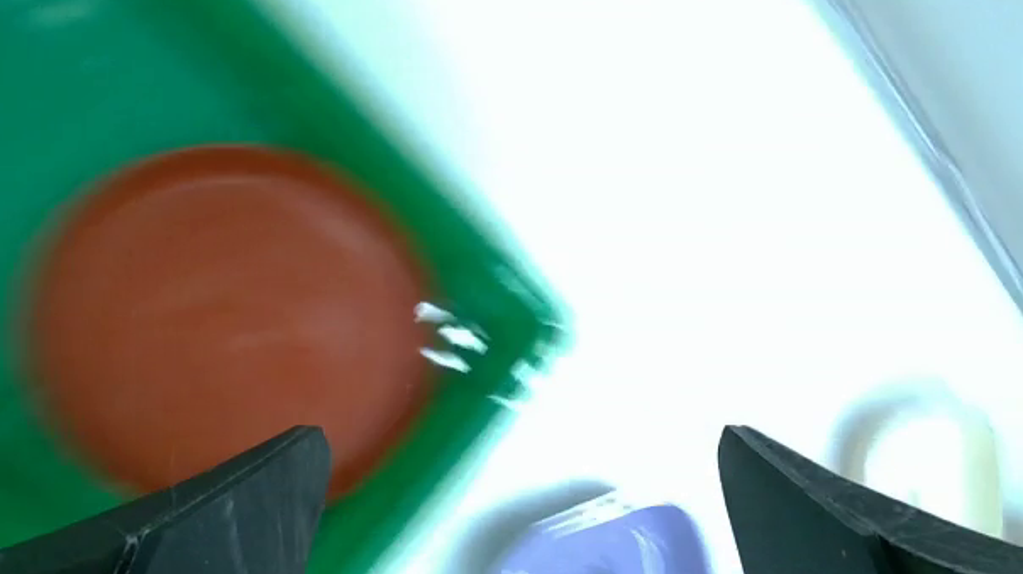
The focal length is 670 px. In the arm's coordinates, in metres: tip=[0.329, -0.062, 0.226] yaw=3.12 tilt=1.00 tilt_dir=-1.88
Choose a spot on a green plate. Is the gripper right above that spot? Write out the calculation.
Green plate: pixel (138, 53)
Where the gripper would land: (372, 415)
Error right in the picture: about -0.108 m
Error up in the picture: about 0.169 m
Picture right, in the arm's axes = (cos(yaw), sin(yaw)) = (cos(3.12), sin(3.12)) = (-1.000, 0.022)
Picture up, in the arm's axes = (-sin(yaw), cos(yaw)) = (-0.022, -1.000)
Move = error right * picture right + error up * picture up = -0.108 * (-1.000, 0.022) + 0.169 * (-0.022, -1.000) = (0.104, -0.171) m
Goal = tip + move = (0.329, -0.062) + (0.104, -0.171) = (0.433, -0.233) m
Length of the move = sqrt(0.104^2 + (-0.171)^2) = 0.200 m
Lined up (within 0.02 m)? 0.200 >= 0.02, so no
